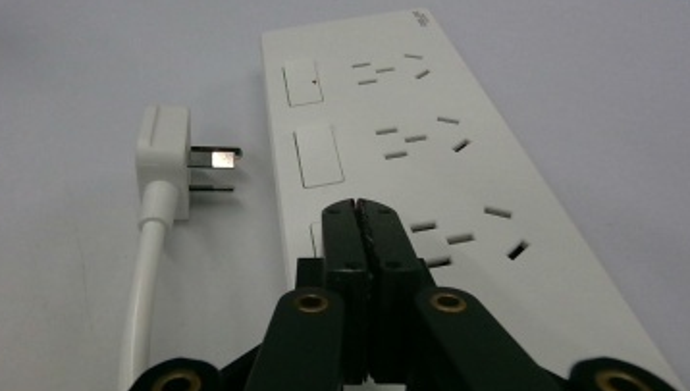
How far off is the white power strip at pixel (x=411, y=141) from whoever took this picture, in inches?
5.9 in

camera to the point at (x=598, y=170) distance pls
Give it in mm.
171 mm

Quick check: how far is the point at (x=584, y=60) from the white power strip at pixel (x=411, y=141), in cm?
13.0 cm

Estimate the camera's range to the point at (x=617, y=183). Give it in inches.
6.6 in

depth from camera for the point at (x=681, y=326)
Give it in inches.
5.1 in

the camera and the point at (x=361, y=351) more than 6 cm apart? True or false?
true

